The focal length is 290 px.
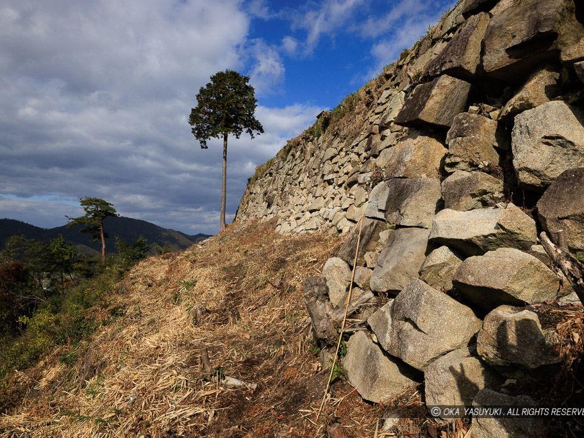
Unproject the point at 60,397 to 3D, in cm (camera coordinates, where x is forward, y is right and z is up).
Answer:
(602, -463, -358)

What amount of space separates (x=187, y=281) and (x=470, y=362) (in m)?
7.84

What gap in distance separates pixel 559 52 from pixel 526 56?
1.13 feet

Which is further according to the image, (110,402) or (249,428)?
(110,402)

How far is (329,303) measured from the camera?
4959 millimetres

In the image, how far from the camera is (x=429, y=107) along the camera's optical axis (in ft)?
16.0

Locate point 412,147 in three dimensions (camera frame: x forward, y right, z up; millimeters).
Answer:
(5139, 2150, 1279)

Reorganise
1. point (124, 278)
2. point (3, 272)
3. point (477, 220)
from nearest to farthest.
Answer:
point (477, 220), point (124, 278), point (3, 272)

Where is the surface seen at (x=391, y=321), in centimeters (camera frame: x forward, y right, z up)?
(350, 120, -124)

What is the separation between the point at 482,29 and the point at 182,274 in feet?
32.2

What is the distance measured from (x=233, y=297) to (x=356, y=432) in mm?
4808

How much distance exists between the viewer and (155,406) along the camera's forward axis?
4.73 m

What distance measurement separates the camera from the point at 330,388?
3.94 metres

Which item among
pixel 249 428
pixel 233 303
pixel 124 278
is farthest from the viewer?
pixel 124 278

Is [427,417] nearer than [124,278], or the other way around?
[427,417]

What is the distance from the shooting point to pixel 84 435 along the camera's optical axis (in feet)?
15.2

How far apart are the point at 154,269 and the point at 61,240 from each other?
11.9m

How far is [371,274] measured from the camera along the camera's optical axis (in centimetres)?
463

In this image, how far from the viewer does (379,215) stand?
536cm

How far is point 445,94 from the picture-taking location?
15.8 feet

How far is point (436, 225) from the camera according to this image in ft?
11.9

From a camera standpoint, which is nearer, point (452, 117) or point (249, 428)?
point (249, 428)

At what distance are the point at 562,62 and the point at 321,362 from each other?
16.3 feet
